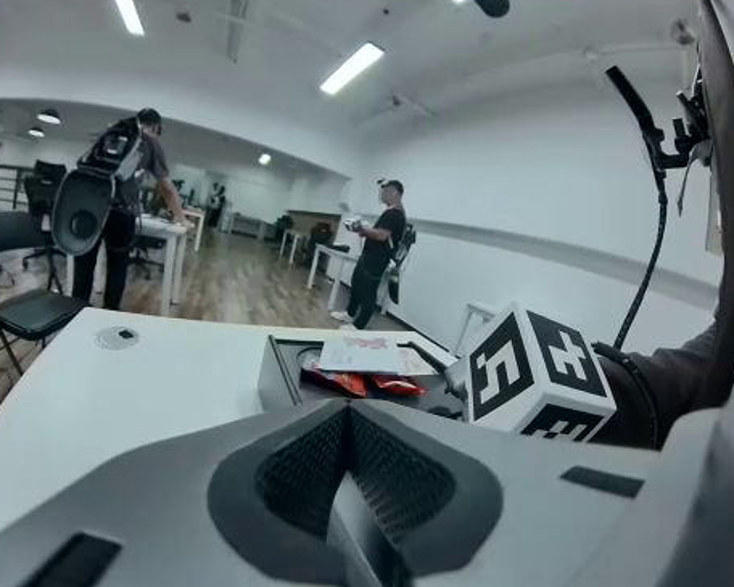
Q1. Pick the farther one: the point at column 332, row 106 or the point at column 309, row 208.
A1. the point at column 309, row 208

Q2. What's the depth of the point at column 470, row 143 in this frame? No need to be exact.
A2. about 2.5 meters

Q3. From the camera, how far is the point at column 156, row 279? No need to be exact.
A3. about 2.1 meters

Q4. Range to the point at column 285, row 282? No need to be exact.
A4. about 3.8 meters

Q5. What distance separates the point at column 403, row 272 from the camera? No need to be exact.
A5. about 3.4 meters

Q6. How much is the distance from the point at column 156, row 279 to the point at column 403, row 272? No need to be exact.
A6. about 3.1 meters

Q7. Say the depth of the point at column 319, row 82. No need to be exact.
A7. about 3.0 meters

